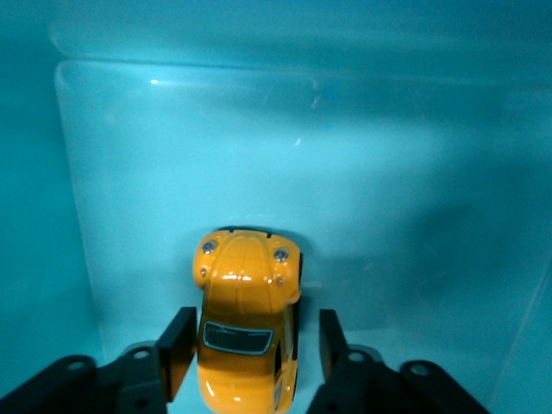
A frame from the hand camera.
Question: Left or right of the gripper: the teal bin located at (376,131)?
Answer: right

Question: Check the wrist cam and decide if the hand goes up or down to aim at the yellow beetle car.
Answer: up

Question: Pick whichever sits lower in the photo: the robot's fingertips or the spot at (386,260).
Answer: the robot's fingertips

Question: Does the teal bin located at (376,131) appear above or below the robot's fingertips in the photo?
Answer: above

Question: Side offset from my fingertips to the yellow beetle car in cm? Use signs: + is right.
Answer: -0.4

